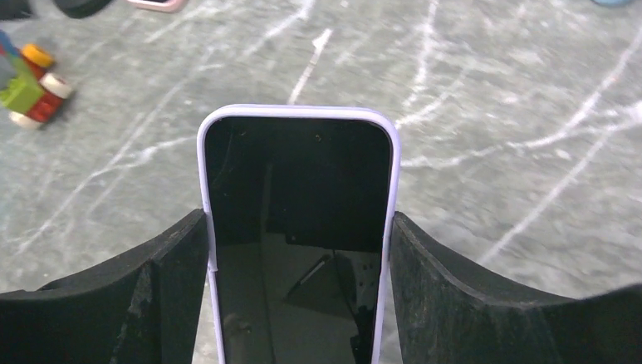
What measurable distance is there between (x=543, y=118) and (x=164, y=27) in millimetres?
363

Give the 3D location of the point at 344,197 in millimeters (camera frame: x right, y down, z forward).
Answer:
(9, 6, 139)

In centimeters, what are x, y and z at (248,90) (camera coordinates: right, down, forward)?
(-6.5, -8.2, 31.9)

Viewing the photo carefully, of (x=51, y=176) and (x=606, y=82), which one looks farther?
(x=51, y=176)

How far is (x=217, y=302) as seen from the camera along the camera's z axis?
0.154 meters

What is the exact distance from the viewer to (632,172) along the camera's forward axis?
0.723ft

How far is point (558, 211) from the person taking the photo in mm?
226

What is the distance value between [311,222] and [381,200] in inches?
1.15

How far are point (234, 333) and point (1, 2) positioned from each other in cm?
18.8

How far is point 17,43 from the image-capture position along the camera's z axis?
1.445 ft

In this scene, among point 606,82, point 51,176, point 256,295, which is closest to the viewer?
point 256,295

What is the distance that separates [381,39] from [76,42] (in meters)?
0.356

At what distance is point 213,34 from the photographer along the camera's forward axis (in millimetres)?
349

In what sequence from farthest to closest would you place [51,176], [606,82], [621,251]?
[51,176]
[606,82]
[621,251]

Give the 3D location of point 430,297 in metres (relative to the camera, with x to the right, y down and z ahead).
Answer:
(0.028, 0.030, 0.094)

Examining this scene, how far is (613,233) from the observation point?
0.706 ft

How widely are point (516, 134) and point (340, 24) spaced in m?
0.168

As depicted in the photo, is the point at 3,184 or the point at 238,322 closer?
the point at 238,322

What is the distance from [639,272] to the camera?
0.679 ft

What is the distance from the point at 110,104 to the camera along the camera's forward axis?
365 mm

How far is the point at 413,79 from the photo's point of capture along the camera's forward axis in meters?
0.277

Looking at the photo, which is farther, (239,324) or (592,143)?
(592,143)

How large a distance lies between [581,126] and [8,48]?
0.531 metres
